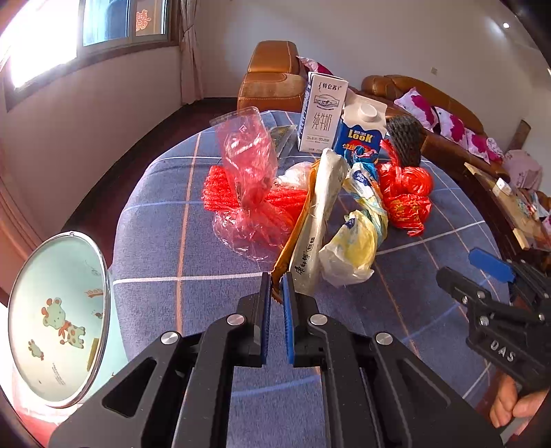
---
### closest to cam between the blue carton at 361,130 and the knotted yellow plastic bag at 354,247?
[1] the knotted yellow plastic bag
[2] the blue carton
[1]

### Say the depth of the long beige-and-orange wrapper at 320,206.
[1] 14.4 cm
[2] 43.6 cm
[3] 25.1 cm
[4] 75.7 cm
[1]

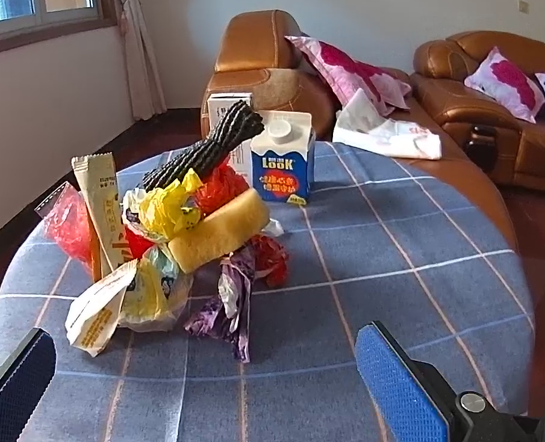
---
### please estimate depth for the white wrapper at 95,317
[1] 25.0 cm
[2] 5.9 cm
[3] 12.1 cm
[1]

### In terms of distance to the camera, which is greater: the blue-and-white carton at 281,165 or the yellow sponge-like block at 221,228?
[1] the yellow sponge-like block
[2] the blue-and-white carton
[2]

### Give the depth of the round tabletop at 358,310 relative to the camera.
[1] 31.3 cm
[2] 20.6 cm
[1]

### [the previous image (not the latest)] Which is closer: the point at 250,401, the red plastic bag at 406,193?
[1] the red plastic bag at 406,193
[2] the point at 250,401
[2]

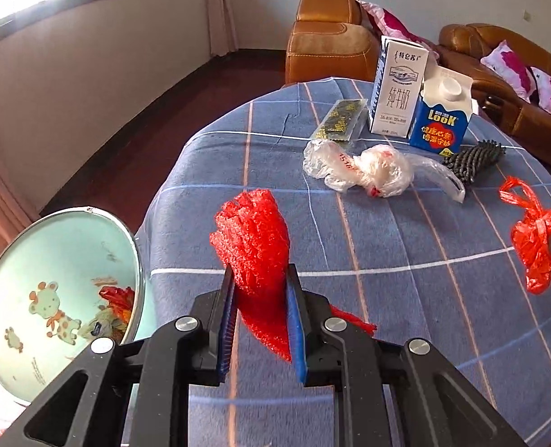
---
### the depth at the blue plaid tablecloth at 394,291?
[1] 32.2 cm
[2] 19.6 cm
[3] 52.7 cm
[2]

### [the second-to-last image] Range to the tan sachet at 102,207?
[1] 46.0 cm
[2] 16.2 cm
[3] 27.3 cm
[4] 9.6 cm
[3]

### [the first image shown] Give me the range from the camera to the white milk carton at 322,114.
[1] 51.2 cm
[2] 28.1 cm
[2]

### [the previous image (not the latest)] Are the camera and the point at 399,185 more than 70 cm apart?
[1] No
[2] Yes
[1]

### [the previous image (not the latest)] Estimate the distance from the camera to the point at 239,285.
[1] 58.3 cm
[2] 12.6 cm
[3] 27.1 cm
[3]

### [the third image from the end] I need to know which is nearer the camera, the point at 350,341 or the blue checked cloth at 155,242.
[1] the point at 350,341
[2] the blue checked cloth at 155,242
[1]

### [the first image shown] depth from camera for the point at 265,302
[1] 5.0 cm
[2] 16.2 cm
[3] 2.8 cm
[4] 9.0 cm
[4]

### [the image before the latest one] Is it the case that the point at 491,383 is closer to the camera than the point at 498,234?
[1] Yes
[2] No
[1]

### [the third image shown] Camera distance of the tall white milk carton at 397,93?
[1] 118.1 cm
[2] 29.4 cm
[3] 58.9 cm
[2]

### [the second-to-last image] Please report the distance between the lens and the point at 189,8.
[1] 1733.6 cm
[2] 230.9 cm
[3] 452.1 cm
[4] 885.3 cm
[2]

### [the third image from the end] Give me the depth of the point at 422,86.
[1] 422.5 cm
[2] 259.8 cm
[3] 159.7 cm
[3]

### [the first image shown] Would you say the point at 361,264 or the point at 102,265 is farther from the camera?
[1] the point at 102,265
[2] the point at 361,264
[1]

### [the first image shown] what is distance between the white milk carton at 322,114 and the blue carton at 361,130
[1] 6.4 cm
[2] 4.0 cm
[1]

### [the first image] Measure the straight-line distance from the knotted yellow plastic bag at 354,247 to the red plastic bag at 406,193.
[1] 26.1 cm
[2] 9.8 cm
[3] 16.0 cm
[3]

